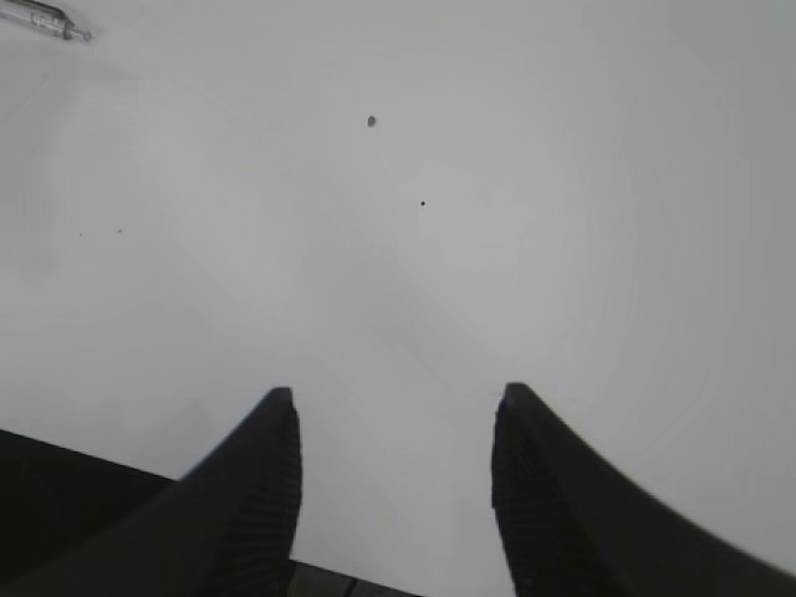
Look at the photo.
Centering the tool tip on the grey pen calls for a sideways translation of 0.190 m left.
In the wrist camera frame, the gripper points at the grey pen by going up.
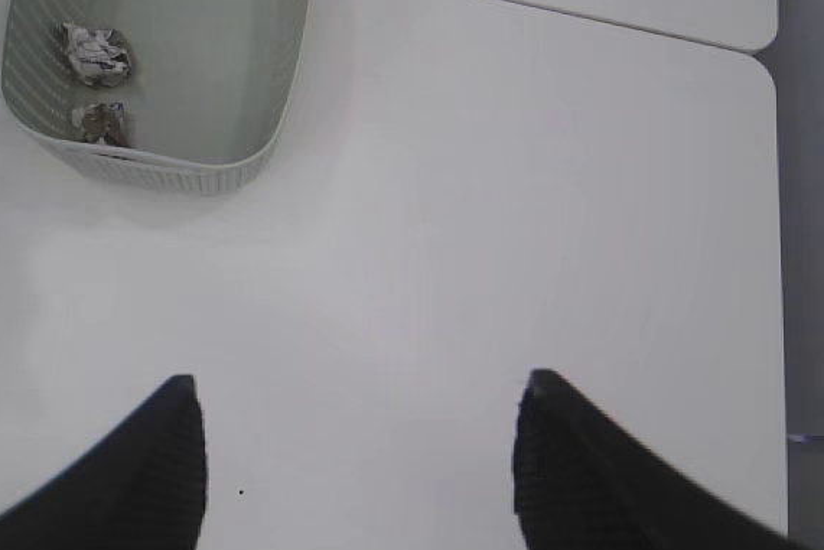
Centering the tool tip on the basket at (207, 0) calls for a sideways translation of 0.098 m left.
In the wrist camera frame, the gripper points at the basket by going up.
